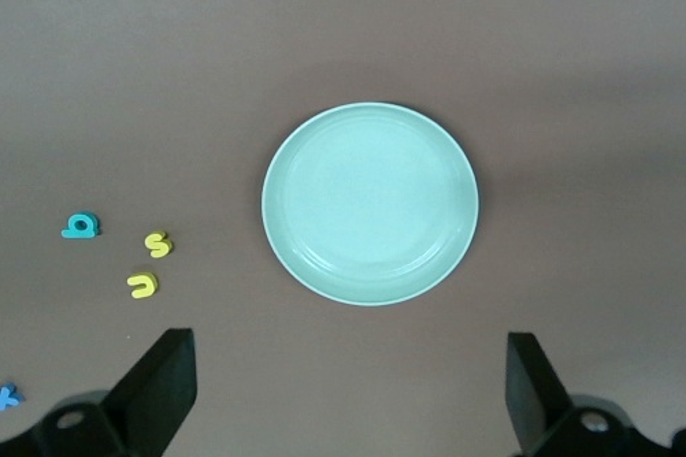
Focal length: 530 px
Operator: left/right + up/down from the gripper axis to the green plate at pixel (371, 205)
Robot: Left 0.4 cm, down 3.2 cm.
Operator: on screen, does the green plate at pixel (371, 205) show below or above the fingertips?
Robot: Above.
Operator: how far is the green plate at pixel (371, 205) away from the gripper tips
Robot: 34.4 cm.
